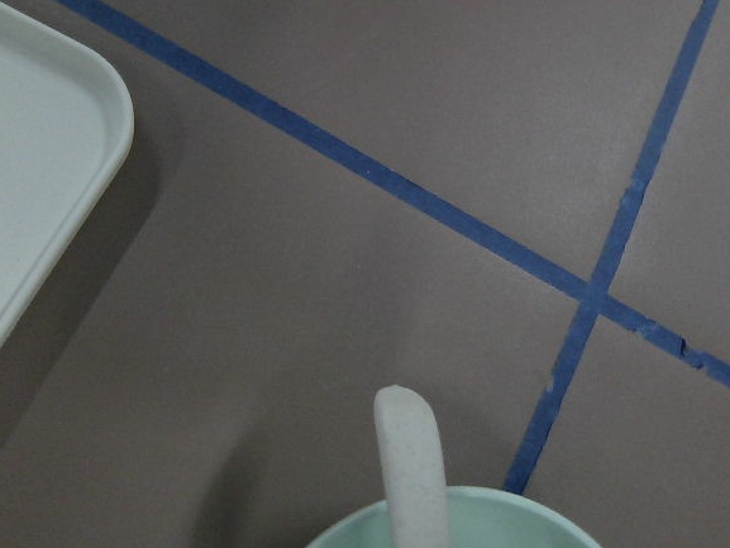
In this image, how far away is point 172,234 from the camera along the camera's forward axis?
0.231 m

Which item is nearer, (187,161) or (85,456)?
(85,456)

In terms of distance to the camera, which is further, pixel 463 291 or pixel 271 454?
pixel 463 291

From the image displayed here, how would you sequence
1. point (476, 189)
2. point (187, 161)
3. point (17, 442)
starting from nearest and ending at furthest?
point (17, 442) < point (187, 161) < point (476, 189)

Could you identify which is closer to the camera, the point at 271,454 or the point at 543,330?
the point at 271,454

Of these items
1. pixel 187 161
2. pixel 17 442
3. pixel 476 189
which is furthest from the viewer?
pixel 476 189

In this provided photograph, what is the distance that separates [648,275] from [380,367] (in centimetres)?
13.2

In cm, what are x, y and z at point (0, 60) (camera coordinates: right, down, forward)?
(-14.1, -8.3, 23.1)

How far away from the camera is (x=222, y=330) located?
0.228m

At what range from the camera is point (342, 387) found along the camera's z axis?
0.760 feet

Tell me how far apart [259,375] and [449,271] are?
8.9 cm

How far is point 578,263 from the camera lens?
260 mm

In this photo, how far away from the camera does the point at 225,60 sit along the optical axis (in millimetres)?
249

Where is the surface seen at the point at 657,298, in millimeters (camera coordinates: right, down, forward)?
(133, 11, 263)

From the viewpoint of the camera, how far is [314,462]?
224 millimetres

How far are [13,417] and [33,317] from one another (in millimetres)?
36

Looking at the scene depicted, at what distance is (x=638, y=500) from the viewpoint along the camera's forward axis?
9.61 inches

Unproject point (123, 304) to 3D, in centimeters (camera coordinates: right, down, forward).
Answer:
(-9.0, 1.1, 22.3)

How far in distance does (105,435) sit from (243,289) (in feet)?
0.235

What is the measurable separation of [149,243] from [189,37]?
8.9 centimetres

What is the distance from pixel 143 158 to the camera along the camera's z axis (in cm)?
23.5

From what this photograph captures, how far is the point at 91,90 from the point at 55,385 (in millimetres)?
113

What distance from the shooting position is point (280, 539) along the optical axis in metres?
0.217
